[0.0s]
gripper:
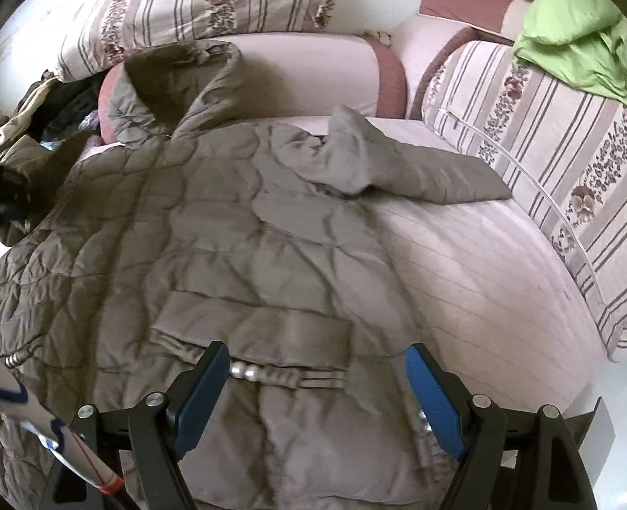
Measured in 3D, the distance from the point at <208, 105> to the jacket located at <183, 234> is 0.31 m.
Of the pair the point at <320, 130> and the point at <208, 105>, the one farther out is the point at <320, 130>.
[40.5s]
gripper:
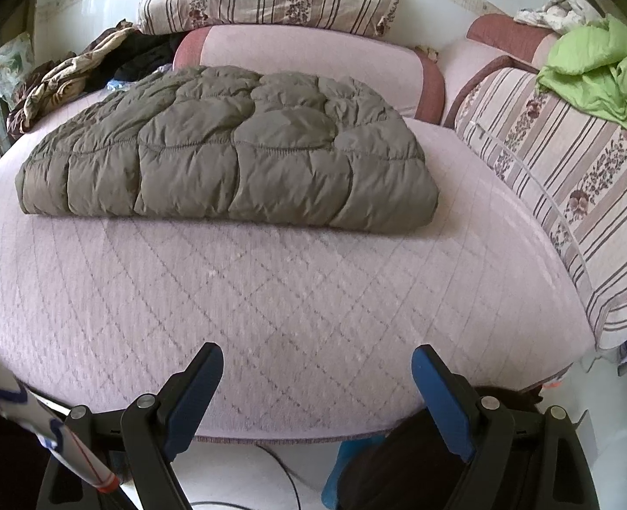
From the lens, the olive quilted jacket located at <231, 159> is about 0.21 m away.
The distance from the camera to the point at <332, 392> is 0.18 m.
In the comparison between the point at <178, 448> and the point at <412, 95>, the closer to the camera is the point at <178, 448>.
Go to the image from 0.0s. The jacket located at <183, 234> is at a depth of 0.24 m.
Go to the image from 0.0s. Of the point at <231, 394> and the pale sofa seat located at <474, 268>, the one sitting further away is the pale sofa seat located at <474, 268>.
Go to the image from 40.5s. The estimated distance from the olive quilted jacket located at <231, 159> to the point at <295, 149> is 0.05 m.
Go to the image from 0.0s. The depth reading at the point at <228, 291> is 0.19 m.
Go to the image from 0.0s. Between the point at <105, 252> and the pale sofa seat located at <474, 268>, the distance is 0.44 m.
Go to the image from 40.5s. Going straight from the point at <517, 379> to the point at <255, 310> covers 0.27 m.
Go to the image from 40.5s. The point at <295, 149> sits 0.22 m from the camera.
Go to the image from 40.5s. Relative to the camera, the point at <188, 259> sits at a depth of 0.22 m.
